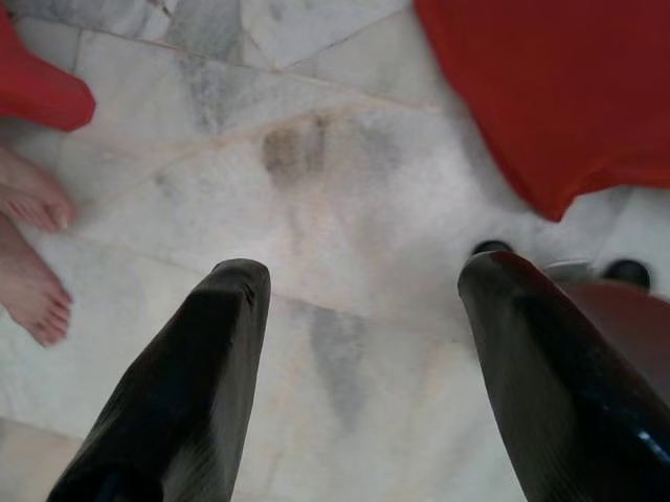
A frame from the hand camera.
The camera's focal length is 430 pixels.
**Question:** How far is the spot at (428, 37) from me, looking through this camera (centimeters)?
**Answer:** approximately 57.3 cm

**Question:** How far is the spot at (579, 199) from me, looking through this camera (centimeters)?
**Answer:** approximately 59.4 cm

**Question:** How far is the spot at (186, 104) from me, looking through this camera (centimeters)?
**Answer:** approximately 63.1 cm

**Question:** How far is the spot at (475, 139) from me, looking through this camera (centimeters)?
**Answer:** approximately 59.9 cm

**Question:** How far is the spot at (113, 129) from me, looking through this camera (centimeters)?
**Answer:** approximately 64.5 cm

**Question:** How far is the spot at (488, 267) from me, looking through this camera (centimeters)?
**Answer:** approximately 9.3 cm

